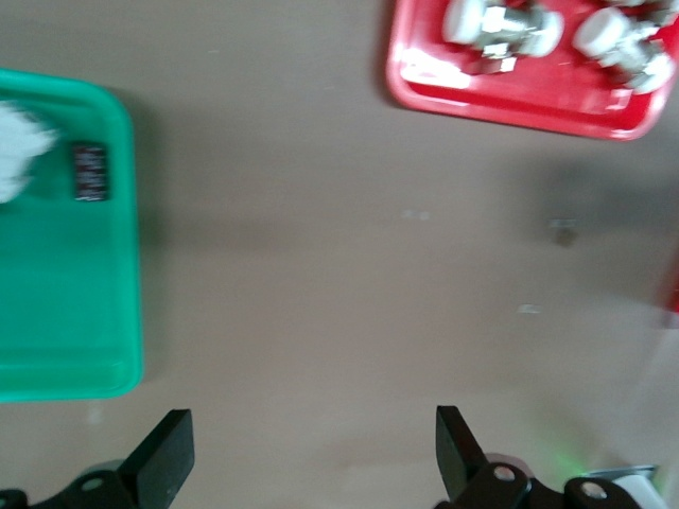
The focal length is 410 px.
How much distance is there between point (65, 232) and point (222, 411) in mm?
292

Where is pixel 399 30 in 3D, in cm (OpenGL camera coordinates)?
(5.4, 21.9, -39.0)

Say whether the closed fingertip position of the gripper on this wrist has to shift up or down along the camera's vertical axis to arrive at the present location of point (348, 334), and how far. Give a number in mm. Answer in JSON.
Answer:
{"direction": "down", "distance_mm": 37}

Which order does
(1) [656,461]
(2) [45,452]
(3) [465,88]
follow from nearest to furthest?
(3) [465,88] < (2) [45,452] < (1) [656,461]

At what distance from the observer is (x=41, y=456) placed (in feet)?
1.67

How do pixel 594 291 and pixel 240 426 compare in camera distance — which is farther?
pixel 594 291

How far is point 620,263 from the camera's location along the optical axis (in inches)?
23.60

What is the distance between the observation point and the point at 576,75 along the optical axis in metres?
0.46

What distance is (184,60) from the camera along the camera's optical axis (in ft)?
1.23

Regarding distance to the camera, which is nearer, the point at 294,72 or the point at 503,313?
the point at 294,72

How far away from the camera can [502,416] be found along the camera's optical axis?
67.8 centimetres

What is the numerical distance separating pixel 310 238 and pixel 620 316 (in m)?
0.52

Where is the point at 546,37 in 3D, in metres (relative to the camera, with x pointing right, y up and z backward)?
(0.195, 0.212, -0.389)

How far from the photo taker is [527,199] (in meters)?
0.52

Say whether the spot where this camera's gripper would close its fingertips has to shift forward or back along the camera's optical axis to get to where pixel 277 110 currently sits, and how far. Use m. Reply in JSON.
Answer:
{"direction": "forward", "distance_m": 0.246}

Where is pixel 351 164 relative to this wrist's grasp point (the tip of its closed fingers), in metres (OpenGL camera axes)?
(0.020, 0.165, -0.286)

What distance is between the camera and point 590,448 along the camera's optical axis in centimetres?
77.4

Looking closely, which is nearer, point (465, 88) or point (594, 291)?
point (465, 88)

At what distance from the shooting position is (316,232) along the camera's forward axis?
47.2 cm

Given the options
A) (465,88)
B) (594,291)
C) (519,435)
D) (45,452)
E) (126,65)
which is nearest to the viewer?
(126,65)

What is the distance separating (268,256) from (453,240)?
23.0 centimetres

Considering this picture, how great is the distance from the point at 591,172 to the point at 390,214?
0.27 m

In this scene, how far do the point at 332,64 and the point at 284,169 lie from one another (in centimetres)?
11.4

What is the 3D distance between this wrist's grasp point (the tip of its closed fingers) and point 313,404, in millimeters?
436

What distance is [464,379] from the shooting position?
622 mm

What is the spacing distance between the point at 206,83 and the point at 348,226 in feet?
0.68

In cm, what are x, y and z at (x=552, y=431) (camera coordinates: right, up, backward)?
(37.2, -30.6, -72.5)
